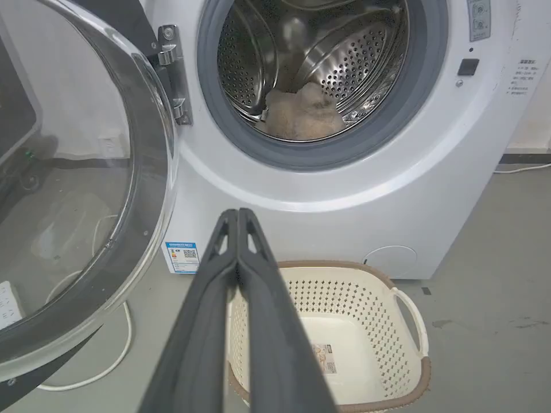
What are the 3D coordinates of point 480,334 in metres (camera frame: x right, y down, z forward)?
(0.424, 0.265, 0.621)

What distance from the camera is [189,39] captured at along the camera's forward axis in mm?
369

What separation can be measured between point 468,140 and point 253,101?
0.534 m

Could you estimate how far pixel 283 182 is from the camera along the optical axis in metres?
0.523

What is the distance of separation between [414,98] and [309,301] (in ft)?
1.395

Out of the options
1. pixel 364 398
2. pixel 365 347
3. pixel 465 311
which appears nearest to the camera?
pixel 364 398

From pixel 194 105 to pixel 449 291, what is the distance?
695 mm

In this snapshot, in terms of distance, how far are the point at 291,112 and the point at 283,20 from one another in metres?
0.243

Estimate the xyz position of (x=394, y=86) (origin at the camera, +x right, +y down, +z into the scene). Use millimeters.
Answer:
(185, -187, 453)

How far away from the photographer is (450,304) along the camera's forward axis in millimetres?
673

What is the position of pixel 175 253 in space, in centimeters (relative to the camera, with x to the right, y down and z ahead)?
(-22.8, 10.9, 62.2)

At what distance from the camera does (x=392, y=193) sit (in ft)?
1.700

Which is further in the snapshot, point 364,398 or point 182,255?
point 182,255

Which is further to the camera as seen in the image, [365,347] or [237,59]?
[237,59]

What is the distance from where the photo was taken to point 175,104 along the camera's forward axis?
1.339 feet

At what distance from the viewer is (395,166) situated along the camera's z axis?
504mm

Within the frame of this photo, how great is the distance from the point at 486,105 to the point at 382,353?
1.454ft

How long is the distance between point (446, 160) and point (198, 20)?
43.2 cm

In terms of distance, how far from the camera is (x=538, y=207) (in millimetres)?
933

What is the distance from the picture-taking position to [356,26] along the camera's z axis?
658 mm

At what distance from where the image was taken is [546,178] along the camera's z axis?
105.4 centimetres

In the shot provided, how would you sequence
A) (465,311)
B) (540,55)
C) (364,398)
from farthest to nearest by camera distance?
(465,311), (364,398), (540,55)

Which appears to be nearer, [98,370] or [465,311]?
[98,370]
